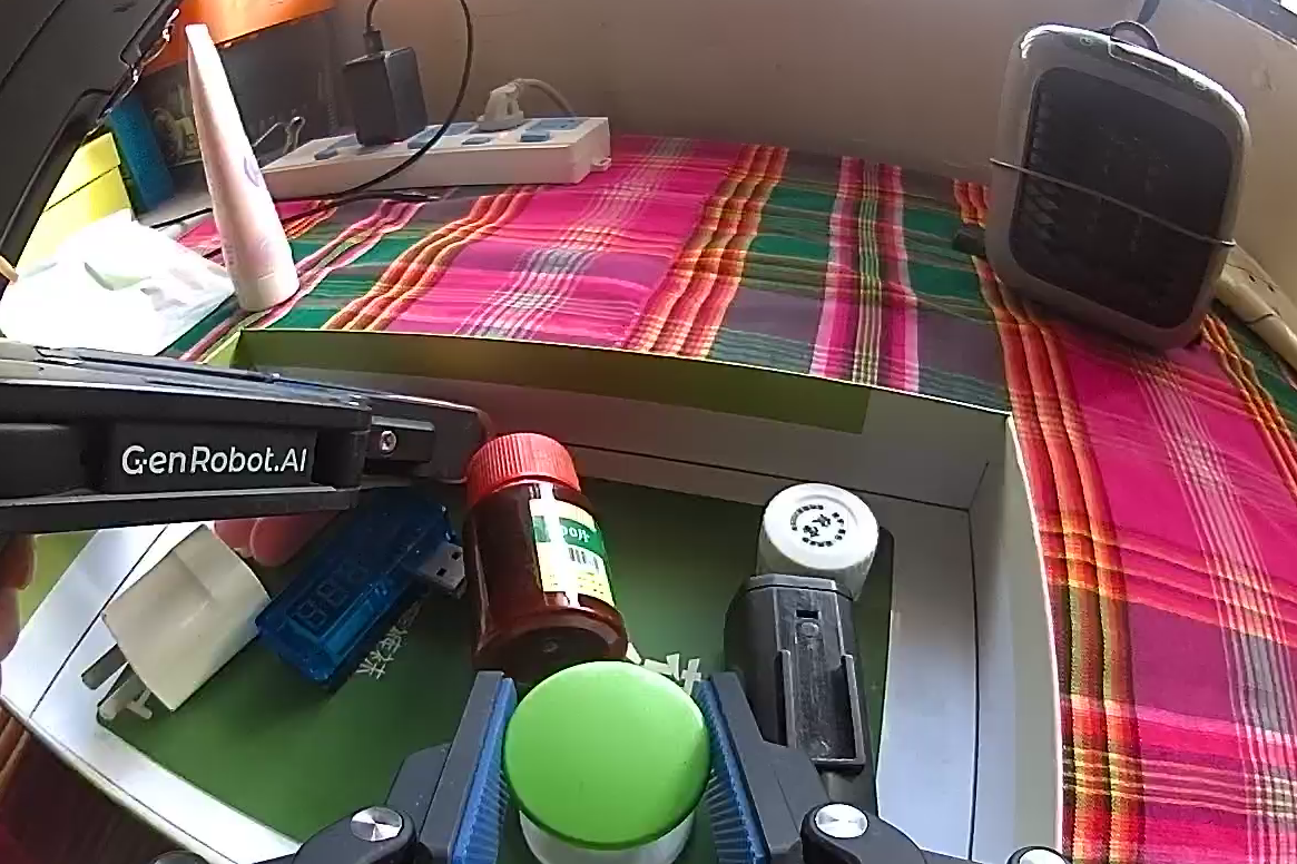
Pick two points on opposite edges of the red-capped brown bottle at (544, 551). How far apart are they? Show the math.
Actual size ≈ 2.9 cm
Endpoints: (467, 573), (601, 536)
Apparent size = √((601 - 467)² + (573 - 536)²) = 139 px
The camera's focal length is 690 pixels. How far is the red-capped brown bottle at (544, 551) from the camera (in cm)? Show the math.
Distance from the camera = focal length · actual size / apparent size = 690 · 2.9 / 139 = 14.4 cm
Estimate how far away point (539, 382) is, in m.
0.186
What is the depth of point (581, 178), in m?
0.376
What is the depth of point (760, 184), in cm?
35.9
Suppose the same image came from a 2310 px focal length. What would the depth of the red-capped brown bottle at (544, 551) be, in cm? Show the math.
Distance from the camera = focal length · actual size / apparent size = 2310 · 2.9 / 139 = 48.2 cm
